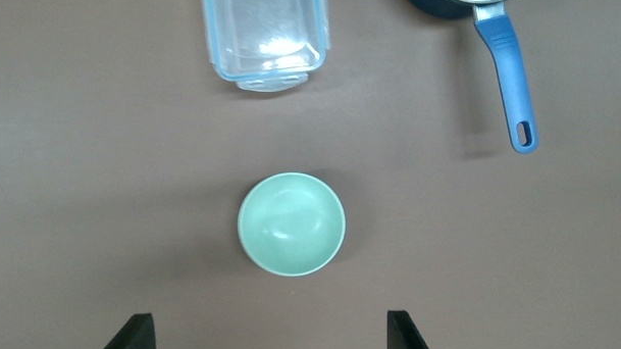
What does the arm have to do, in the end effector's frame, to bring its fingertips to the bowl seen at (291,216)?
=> 0.006m to the right, then 0.042m down, then 0.380m forward
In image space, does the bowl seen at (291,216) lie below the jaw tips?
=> no
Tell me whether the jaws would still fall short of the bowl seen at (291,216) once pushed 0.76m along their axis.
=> no
